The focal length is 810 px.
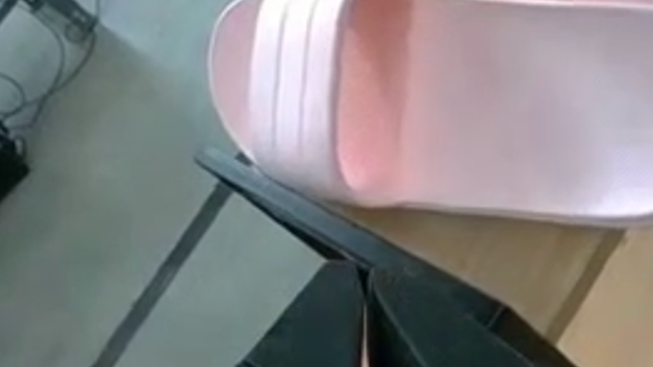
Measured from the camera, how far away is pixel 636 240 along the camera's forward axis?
18.23 inches

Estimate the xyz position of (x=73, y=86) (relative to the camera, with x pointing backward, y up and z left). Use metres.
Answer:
(-2.869, 0.351, 0.913)

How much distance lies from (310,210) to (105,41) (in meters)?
2.727

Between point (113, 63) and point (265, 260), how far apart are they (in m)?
1.259

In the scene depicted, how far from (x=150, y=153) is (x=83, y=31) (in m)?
0.883

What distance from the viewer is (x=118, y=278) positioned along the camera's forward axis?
84.71 inches

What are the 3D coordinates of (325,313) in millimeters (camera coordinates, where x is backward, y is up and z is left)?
(-88, -14, 0)

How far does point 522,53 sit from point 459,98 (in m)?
0.031

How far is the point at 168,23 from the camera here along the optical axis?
2718 millimetres

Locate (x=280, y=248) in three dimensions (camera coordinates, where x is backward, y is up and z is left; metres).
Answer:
(-1.869, -0.148, 0.109)

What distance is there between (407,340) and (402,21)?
27.1cm

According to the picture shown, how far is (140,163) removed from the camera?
2.376 meters

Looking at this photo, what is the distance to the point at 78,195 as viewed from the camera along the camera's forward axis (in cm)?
249.2

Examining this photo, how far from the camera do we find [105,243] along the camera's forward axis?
226.7 centimetres

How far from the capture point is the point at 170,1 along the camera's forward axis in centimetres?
279.0

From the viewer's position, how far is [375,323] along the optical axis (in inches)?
3.57

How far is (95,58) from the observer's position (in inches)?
113.93

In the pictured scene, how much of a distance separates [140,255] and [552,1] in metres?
1.938
